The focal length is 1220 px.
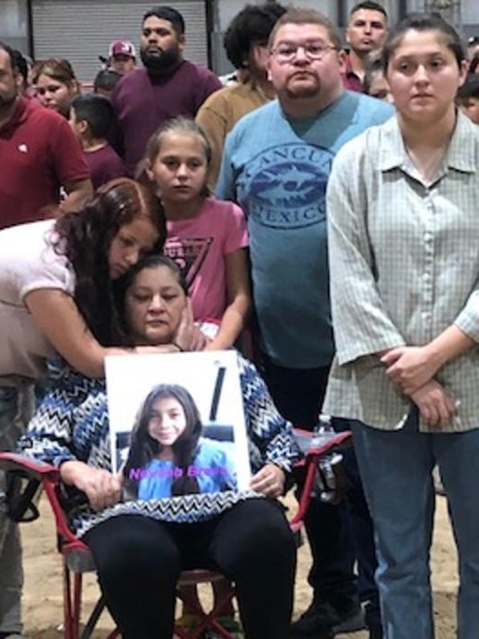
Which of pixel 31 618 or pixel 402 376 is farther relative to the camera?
pixel 31 618

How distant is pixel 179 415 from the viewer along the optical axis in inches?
105

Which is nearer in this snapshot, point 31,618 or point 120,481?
point 120,481

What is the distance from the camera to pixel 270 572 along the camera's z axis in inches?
99.5

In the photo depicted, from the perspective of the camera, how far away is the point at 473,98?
398 centimetres

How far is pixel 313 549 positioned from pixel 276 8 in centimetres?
172

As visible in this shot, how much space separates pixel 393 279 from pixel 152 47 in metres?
2.63

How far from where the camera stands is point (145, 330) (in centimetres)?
276

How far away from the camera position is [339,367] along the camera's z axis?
248 cm

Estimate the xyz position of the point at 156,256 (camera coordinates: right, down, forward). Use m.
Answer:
(-0.19, -0.14, 2.73)

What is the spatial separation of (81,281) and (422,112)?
835 mm

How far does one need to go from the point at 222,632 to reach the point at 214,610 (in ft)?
0.40

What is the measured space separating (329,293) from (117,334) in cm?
52

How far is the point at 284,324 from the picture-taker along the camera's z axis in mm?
2968

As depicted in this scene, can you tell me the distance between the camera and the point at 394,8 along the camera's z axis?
47.5ft

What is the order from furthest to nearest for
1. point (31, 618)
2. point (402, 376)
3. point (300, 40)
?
point (31, 618) → point (300, 40) → point (402, 376)

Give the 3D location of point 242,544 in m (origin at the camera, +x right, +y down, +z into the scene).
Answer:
(0.01, 0.46, 2.52)

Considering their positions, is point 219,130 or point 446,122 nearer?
point 446,122

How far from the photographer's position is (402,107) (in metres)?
2.40

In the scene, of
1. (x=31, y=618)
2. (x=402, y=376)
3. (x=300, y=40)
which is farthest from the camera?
(x=31, y=618)

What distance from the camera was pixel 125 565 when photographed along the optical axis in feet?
8.13

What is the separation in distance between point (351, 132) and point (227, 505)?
925mm

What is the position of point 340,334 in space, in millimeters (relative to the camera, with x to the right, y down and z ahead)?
(202, 31, 2442)
